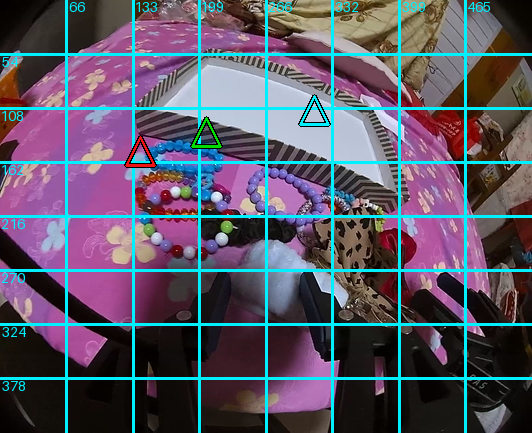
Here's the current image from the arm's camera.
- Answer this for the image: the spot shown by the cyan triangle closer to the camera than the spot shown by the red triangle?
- No
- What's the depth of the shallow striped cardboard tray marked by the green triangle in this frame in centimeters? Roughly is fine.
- 17 cm
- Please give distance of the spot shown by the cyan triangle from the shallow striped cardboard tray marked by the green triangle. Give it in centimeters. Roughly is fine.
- 21 cm
